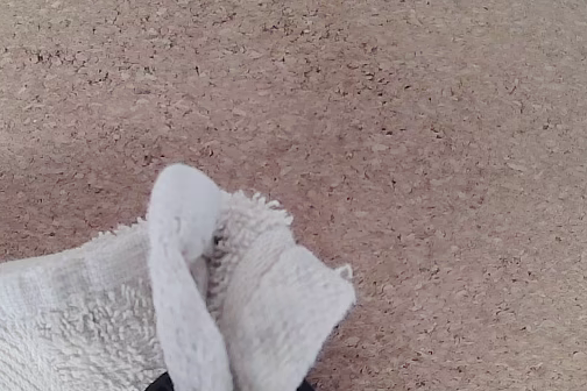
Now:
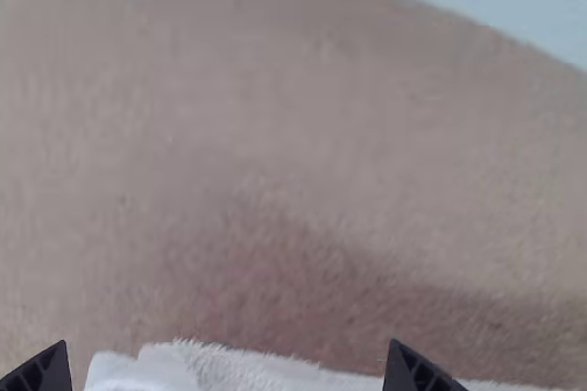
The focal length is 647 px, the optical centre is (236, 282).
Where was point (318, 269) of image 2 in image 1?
out of view
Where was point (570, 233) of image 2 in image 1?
out of view
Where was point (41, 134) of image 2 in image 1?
out of view
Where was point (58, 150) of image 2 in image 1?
out of view
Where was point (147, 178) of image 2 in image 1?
out of view
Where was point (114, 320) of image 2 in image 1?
out of view
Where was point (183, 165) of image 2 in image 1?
out of view
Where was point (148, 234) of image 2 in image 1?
out of view
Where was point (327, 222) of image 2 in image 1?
out of view
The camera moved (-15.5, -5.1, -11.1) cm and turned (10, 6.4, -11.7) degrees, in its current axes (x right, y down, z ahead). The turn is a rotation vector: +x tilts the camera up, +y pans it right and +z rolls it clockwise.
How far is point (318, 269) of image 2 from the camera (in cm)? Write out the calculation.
In image 1: out of view, so can't triangulate
Estimated depth ≈ 24.1 cm
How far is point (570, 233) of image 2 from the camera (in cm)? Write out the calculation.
In image 1: out of view, so can't triangulate
Estimated depth ≈ 24.6 cm
